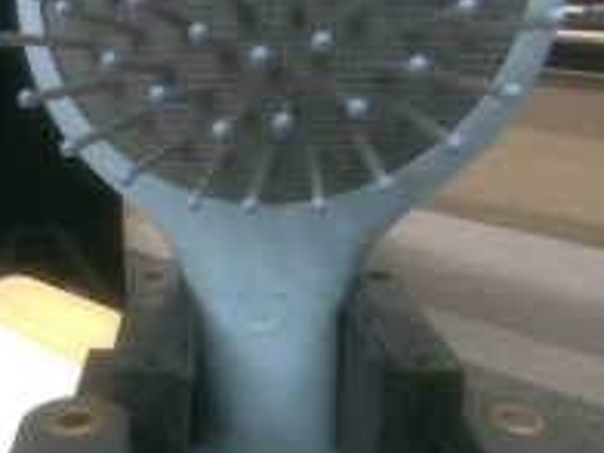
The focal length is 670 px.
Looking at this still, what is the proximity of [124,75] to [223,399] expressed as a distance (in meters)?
0.04

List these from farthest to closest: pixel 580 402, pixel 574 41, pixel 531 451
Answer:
pixel 580 402
pixel 574 41
pixel 531 451

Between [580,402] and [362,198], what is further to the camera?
[580,402]

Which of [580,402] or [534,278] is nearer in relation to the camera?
[580,402]

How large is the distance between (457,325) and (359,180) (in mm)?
1892

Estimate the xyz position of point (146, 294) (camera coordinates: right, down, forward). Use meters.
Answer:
(-0.022, 0.010, 0.092)

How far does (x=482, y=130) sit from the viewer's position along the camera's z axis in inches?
3.36

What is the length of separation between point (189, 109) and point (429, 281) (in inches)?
82.76

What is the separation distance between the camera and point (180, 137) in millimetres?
83

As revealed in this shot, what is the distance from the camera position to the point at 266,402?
87 millimetres

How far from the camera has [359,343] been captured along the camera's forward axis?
84mm

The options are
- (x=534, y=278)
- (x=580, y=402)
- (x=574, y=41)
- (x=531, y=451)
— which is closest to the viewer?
(x=531, y=451)

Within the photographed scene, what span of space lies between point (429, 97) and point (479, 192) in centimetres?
168.2

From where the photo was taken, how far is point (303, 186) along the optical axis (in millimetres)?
85

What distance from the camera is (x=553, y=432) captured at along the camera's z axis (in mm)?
73

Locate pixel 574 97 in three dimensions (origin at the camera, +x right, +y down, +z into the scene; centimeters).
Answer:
(55.9, -26.7, 151.7)

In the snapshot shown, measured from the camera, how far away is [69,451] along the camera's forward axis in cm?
6.2

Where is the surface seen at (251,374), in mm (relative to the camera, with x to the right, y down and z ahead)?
(-7, 19, 87)

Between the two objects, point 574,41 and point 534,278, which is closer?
point 574,41

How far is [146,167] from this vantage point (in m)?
0.08

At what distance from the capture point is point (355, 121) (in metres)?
0.08

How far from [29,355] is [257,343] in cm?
43.7

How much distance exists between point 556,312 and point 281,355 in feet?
6.75
